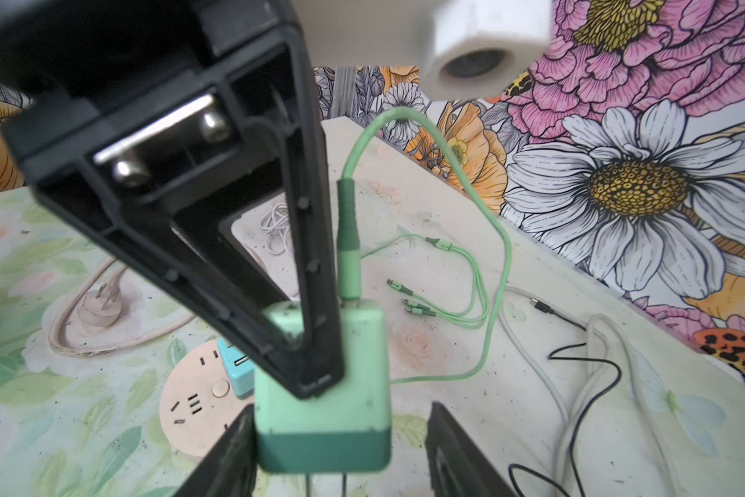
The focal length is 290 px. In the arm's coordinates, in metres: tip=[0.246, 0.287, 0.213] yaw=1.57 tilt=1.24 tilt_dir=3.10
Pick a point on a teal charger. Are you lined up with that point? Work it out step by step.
Teal charger: at (330, 431)
Going straight down, the gripper lands at: (340, 420)
Error right in the image ≈ -0.004 m
Error up in the image ≈ -0.006 m
Image right, in the arm's axes = (cos(yaw), sin(yaw)) = (cos(1.57), sin(1.57)) = (0.001, 1.000)
Image up, in the arm's axes = (-sin(yaw), cos(yaw)) = (-1.000, 0.001)
Move = error right × image right + error up × image up = -0.004 × (0.001, 1.000) + (-0.006) × (-1.000, 0.001) = (0.006, -0.004) m
New position = tip + move = (0.246, 0.287) + (0.006, -0.004) = (0.252, 0.283) m
Distance to move = √(0.006² + (-0.004)²) = 0.007 m
Lined up (within 0.02 m)? 0.007 < 0.02, so yes
